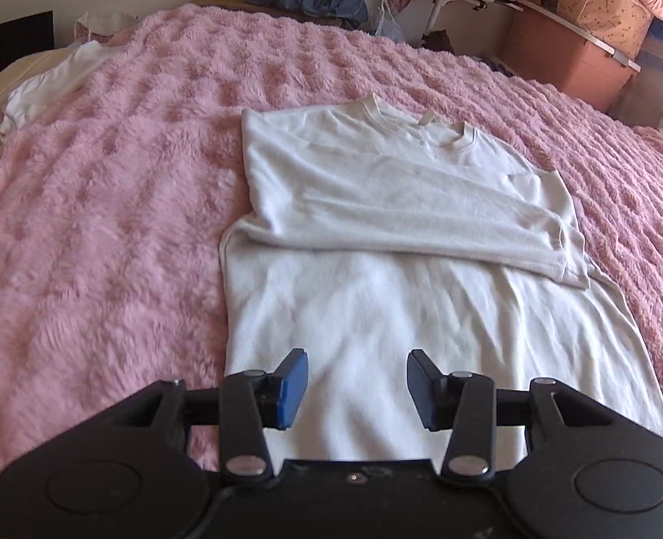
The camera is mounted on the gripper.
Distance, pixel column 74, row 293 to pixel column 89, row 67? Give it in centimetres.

around 52.4 centimetres

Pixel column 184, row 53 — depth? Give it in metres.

around 0.546 metres

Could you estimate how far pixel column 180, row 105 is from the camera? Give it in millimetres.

around 452 millimetres

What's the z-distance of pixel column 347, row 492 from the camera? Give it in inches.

around 2.2 inches

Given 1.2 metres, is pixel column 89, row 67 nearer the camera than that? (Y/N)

Y

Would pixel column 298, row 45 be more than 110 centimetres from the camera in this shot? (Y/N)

N

